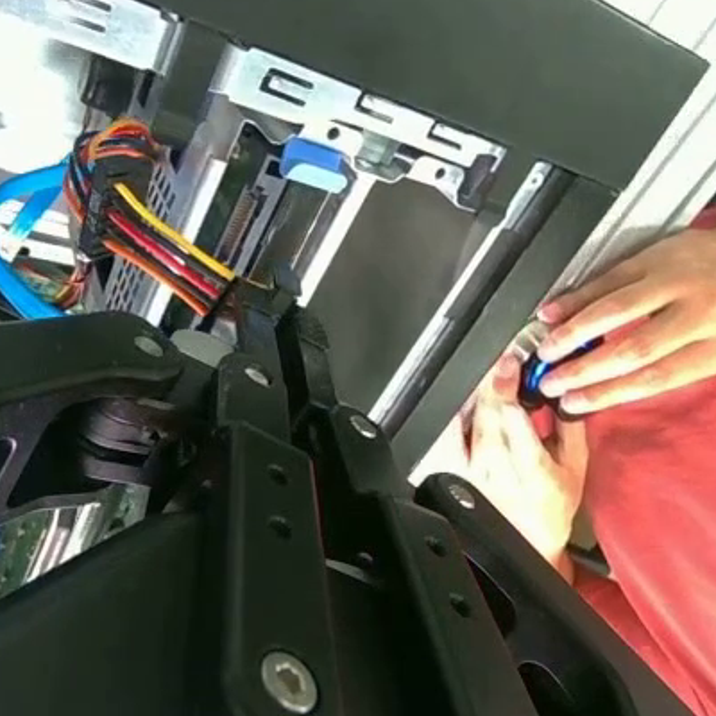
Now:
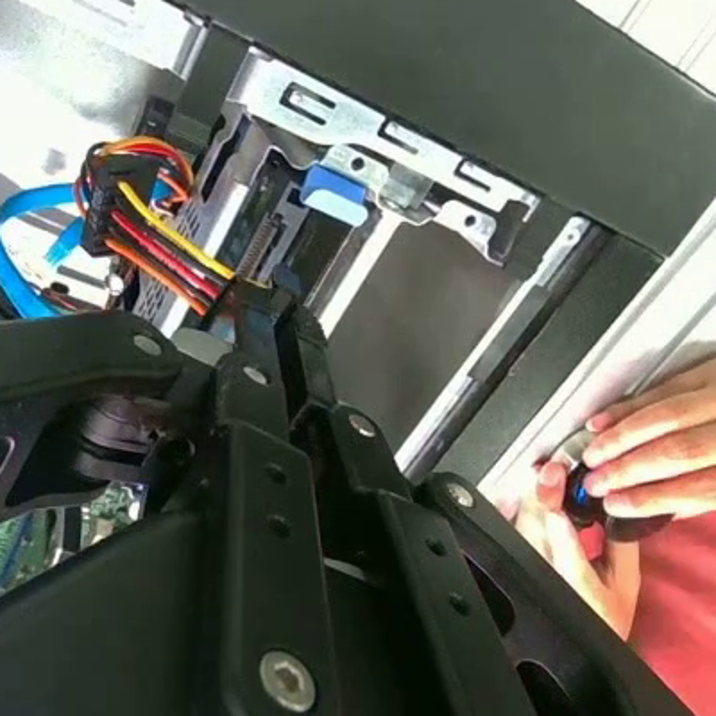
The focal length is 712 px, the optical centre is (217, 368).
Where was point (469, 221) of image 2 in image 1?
[439, 173]
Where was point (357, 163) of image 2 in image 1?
[333, 133]
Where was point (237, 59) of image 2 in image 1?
[216, 52]
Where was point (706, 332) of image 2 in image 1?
[639, 219]
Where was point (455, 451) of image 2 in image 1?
[437, 387]
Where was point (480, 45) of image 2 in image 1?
[449, 15]
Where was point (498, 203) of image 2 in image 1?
[468, 159]
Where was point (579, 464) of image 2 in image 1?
[531, 355]
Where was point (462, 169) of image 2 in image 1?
[435, 131]
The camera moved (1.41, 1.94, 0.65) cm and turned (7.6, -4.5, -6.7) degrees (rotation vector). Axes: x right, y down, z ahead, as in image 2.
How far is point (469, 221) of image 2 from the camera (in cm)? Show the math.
Same point in image 1: (439, 173)
Lens distortion: small
Without the rotation = (439, 173) rotated by (-7.6, 4.5, 6.7) degrees = (512, 298)
Parallax in y = 298 - 221 = 77 px
Pixels from centre = 298 - 368 = -70 px
Depth = (focal length * move down - pixels from centre * move ahead) / parallax = (712 * 1.94 - (-70) * 0.65) / 77 = (1381.28 - (-45.5)) / 77 = 1426.78 / 77 = 18.5 cm
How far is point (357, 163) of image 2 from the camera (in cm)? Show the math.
Same point in image 1: (333, 133)
Lens distortion: small
Without the rotation = (333, 133) rotated by (-7.6, 4.5, 6.7) degrees = (407, 249)
Parallax in y = 249 - 163 = 86 px
Pixels from centre = 249 - 368 = -119 px
Depth = (focal length * move down - pixels from centre * move ahead) / parallax = (712 * 1.94 - (-119) * 0.65) / 86 = (1381.28 - (-77.35)) / 86 = 1458.63 / 86 = 17.0 cm
